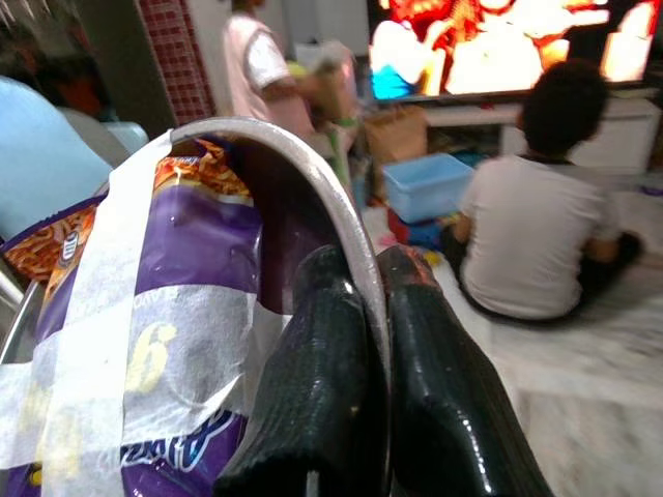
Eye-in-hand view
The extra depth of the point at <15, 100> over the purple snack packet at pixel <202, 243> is 78.3 cm.
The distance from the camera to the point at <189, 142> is 13.0 cm.
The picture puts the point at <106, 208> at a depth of 13.2 cm.
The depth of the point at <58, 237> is 14.9 cm.
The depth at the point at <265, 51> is 116.4 cm.
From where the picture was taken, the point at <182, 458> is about 8.8 cm away.
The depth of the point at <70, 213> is 14.9 cm.
